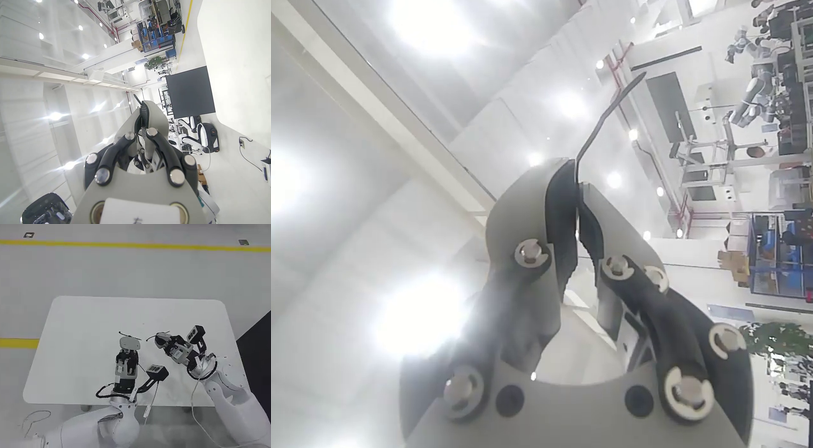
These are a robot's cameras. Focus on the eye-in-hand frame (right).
Q1. the depth at point (379, 395)?
A1. about 4.37 metres

Q2. Estimate how far from the lens point (326, 77) is.
A2. about 4.27 metres

Q3. Camera distance of point (366, 105)?
A3. about 4.45 metres

Q4. I need the actual distance from point (272, 279) to point (366, 105), not the on-screen one.
A4. about 2.53 metres

Q5. Estimate how far from the lens point (412, 280) is.
A5. about 4.77 metres

Q6. How far away from the viewer does point (786, 390) sit?
A6. about 5.06 metres

